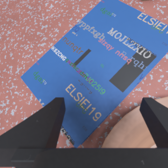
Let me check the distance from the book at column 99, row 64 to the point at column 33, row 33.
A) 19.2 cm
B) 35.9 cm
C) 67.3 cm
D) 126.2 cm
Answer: A
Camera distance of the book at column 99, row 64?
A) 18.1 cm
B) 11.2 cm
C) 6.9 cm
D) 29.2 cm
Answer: A
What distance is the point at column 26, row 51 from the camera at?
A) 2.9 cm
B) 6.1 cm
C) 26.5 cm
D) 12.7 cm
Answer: C
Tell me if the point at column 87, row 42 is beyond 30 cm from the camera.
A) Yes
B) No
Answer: B
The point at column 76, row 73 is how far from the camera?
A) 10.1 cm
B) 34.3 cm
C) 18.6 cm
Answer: C
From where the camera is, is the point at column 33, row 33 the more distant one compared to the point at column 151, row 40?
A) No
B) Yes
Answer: B
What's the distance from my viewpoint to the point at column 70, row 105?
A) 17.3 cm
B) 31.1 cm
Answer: A
